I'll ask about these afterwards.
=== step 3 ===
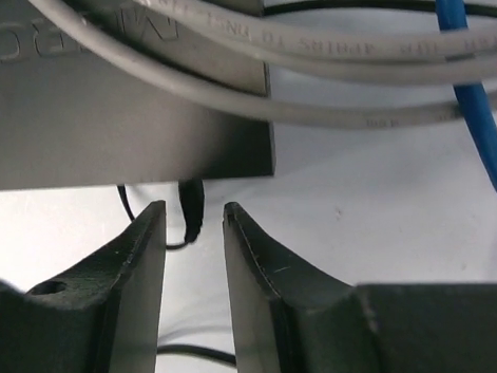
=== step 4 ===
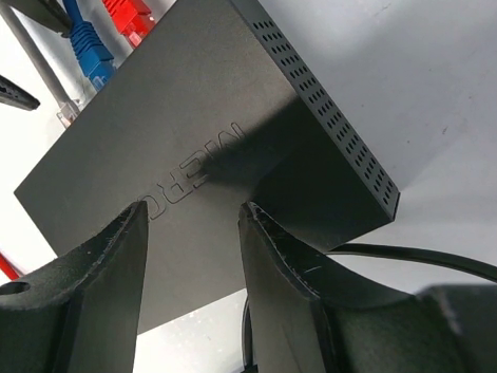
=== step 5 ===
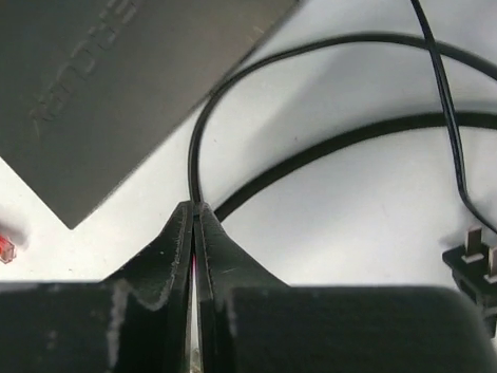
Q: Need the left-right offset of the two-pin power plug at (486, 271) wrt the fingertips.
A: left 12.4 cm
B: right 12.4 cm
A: B
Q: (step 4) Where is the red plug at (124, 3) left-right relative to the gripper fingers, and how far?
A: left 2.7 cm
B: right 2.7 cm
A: A
